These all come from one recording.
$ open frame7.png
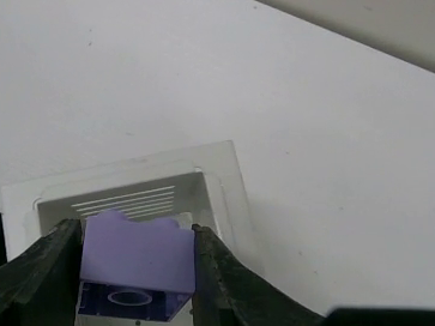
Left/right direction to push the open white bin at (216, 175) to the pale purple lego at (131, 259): left.
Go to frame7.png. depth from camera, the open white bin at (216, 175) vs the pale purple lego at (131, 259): farther
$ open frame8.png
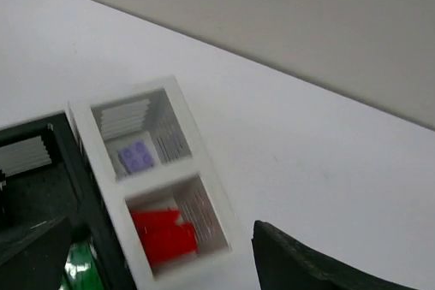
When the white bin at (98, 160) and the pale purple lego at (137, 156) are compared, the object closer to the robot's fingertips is the white bin.
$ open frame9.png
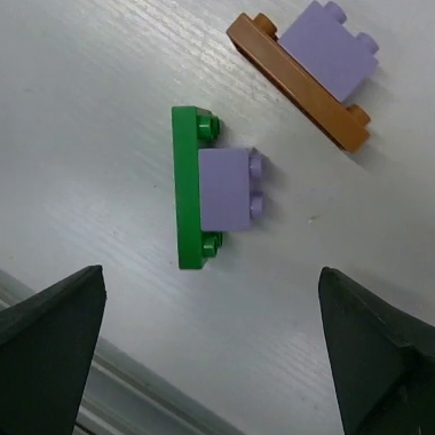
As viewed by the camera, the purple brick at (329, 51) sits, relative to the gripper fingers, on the right.
